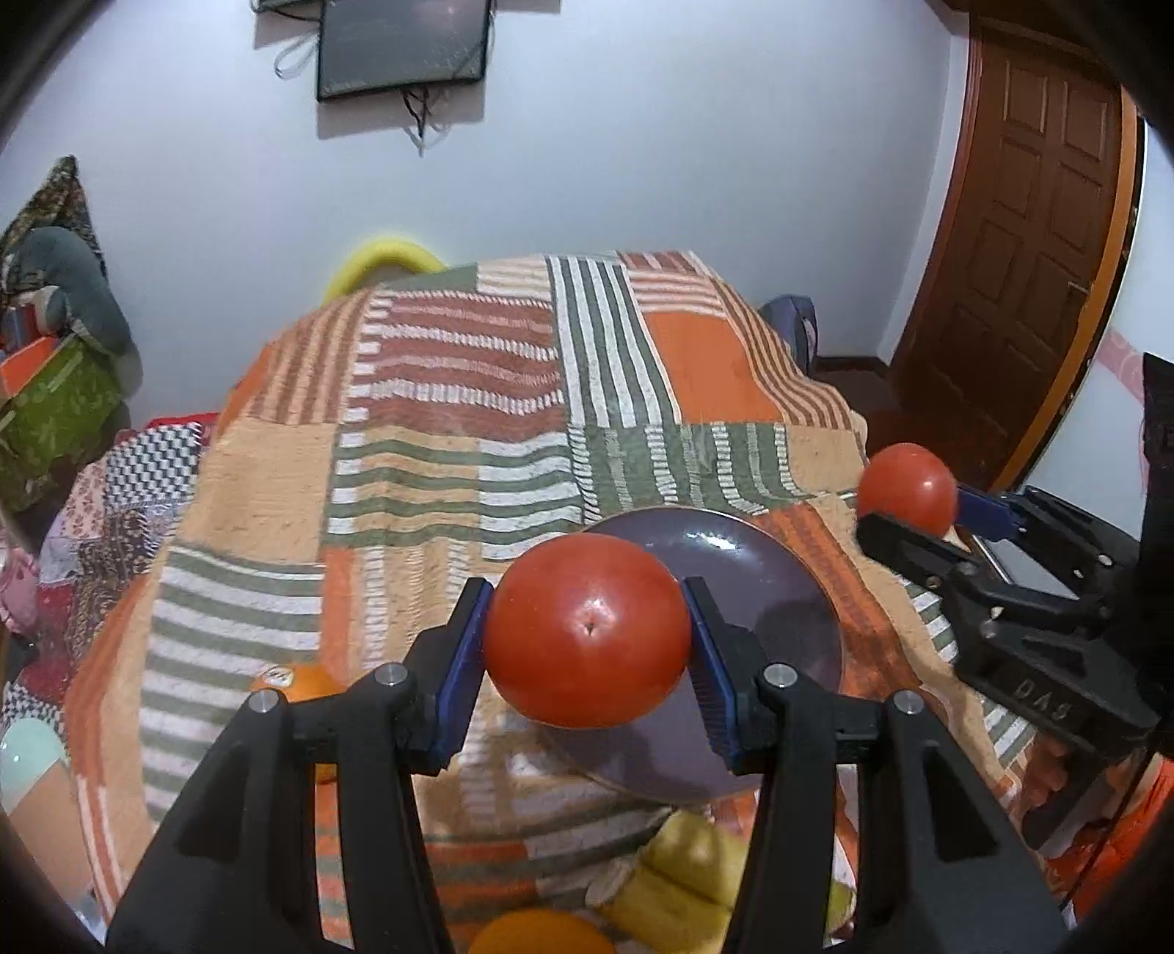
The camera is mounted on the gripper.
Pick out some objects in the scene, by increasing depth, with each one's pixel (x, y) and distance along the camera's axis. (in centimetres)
- orange fruit: [299, 682], 17.6 cm
- dark gray plate: [665, 755], 19.8 cm
- yellow ring: [376, 254], 95.0 cm

